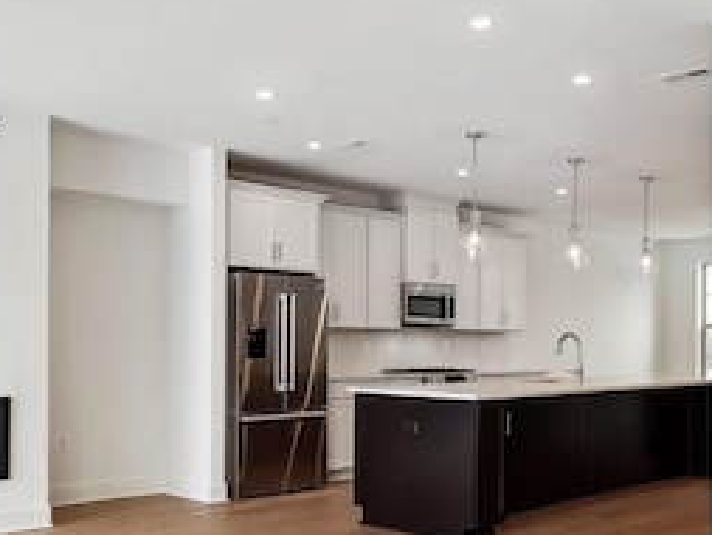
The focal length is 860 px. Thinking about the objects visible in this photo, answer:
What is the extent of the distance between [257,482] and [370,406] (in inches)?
60.6

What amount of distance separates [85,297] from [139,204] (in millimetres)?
852

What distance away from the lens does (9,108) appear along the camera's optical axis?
572cm

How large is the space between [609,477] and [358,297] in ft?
9.05

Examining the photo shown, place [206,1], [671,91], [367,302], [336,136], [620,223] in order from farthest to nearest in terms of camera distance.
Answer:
[620,223], [367,302], [336,136], [671,91], [206,1]

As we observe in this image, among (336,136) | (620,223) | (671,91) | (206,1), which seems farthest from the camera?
(620,223)

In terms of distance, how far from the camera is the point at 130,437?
6.86 metres

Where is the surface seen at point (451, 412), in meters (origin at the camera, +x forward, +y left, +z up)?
(5.07, -0.58, -0.88)

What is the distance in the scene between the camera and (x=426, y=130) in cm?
605

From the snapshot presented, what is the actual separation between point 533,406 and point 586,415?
2.51 ft

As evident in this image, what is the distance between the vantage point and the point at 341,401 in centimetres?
766

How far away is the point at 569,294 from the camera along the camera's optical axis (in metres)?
10.2

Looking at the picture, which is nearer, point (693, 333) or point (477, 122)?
point (477, 122)

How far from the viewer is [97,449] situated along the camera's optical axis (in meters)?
6.67

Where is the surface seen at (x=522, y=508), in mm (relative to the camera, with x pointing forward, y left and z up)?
(5642, -1133, -1639)

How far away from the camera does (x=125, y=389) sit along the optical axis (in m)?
6.84

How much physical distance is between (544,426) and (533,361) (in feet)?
13.0

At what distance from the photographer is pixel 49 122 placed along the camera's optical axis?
19.6 feet

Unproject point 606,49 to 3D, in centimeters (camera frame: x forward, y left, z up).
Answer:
(432, -125, 106)

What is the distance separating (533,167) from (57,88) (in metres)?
3.66

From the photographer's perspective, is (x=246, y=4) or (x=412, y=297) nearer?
(x=246, y=4)

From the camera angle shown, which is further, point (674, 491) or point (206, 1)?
point (674, 491)

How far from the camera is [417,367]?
8603 millimetres
